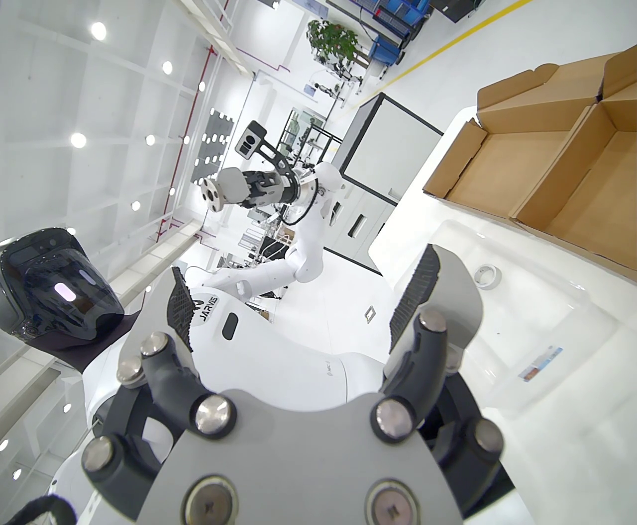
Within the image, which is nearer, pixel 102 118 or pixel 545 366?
pixel 545 366

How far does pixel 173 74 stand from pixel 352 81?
340.5 centimetres

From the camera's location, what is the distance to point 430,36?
3.28 metres

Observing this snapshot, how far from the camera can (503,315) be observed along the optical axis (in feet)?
1.28

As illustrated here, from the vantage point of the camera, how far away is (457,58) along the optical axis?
230.4 cm

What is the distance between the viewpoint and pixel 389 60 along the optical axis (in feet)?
13.57

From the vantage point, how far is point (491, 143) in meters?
0.57

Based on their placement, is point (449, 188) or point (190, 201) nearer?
point (449, 188)

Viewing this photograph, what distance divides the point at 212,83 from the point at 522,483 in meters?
6.74

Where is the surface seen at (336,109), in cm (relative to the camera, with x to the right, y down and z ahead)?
(68.0, -329.7, 527.2)

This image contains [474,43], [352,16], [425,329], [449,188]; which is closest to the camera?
[425,329]

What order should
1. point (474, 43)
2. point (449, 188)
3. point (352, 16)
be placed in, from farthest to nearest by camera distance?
point (352, 16), point (474, 43), point (449, 188)

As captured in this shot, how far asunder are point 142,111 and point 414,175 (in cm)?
473.8

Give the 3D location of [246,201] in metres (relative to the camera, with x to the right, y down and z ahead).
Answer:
(-0.105, -0.095, 0.419)

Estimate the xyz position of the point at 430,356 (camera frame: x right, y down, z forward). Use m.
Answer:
(0.035, 0.029, 0.066)

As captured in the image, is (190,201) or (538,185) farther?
(190,201)

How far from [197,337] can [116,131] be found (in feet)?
15.54

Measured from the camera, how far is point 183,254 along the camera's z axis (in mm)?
5995

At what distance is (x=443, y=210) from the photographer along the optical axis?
0.65 m

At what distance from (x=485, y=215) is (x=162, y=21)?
521.1cm

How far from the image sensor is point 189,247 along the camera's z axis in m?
6.02

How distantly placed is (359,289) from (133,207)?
15.335ft

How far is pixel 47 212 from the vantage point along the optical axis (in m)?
3.12
